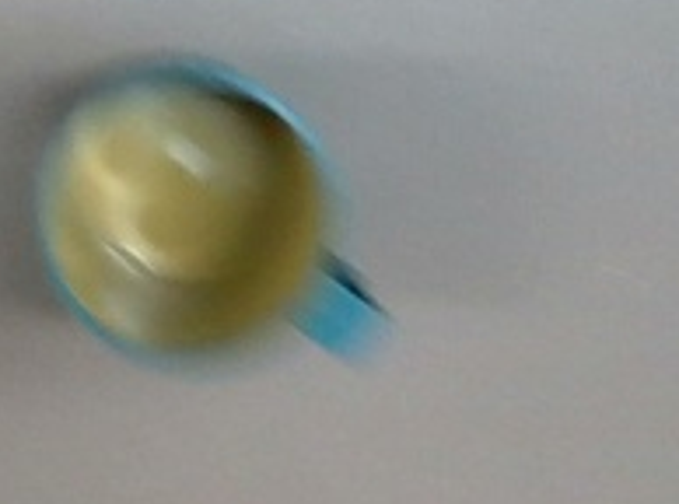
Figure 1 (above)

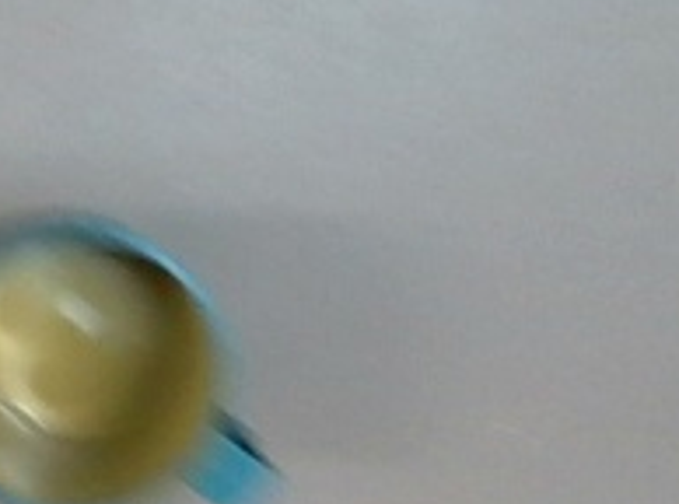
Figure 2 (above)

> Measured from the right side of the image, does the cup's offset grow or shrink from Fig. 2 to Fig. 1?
Shrink
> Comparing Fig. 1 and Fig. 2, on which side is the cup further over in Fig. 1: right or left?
Right
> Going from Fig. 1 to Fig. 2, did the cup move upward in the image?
No
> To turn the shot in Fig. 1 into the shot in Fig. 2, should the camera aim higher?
Yes
